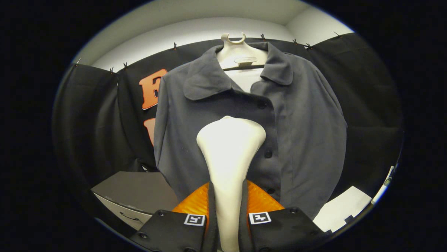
Operator: The garment steamer at (229, 154) is how far from the camera?
Robot: 14.2 centimeters
Operator: Which would the camera see as farther away: the spot at pixel (276, 86) or the spot at pixel (240, 179)?
Robot: The spot at pixel (276, 86)
Operator: Is the spot at pixel (214, 96) farther from the camera than the spot at pixel (150, 112)?
Robot: Nope
Operator: Give the depth of the spot at pixel (314, 192) relative to the camera.
Robot: 19.1 centimeters
Operator: How far does the spot at pixel (276, 82) sit from the garment steamer at (229, 154)?
Robot: 18.5 centimeters
Operator: Please estimate how far the spot at pixel (276, 86) lies from the spot at pixel (314, 192).
Robot: 32.3 centimeters
